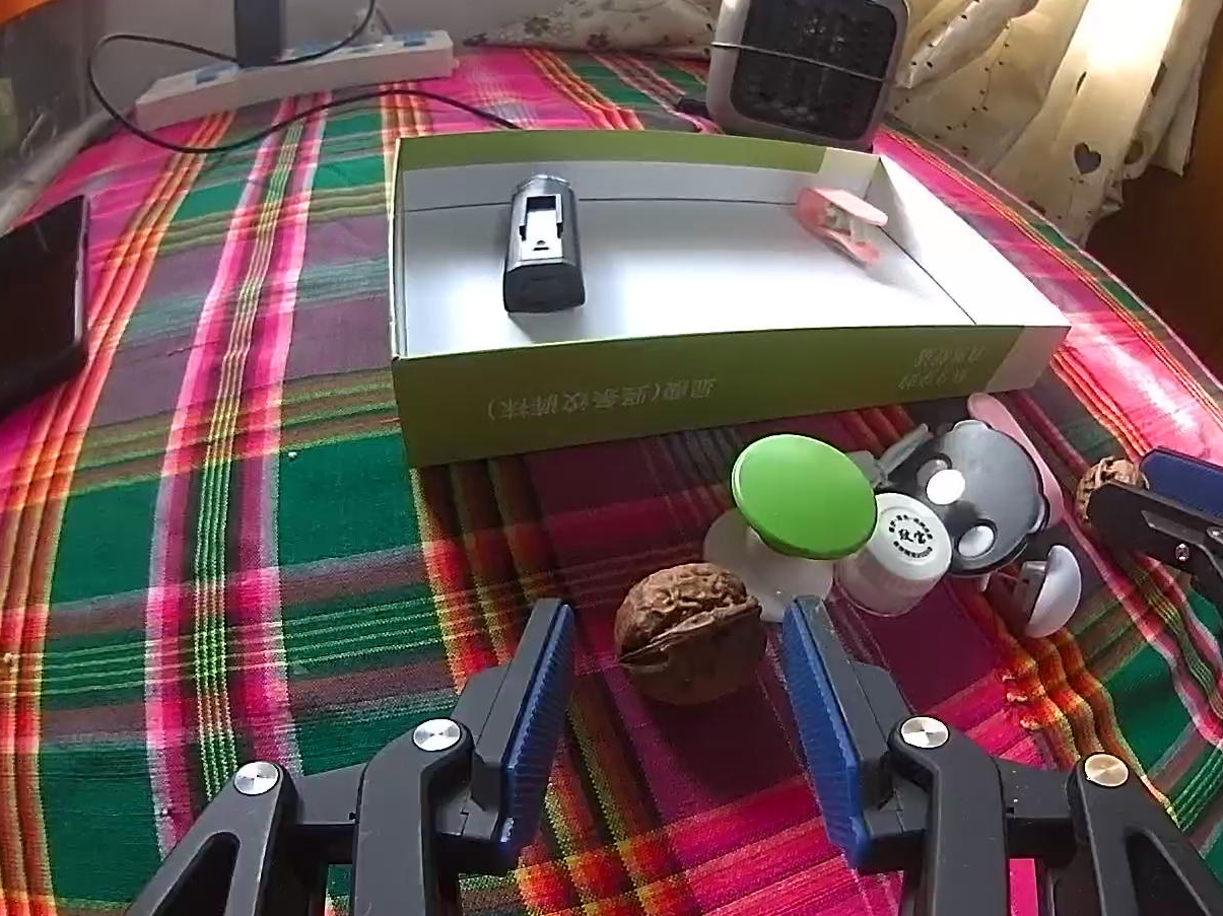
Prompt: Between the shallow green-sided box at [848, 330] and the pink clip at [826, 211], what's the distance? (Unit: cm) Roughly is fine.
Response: roughly 13 centimeters

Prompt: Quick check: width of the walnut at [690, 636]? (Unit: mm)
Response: roughly 28 millimeters

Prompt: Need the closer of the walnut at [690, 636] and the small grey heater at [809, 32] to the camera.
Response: the walnut

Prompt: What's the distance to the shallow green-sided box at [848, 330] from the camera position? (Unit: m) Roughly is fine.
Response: roughly 0.17 meters

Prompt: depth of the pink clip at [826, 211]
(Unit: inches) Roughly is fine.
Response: roughly 11 inches

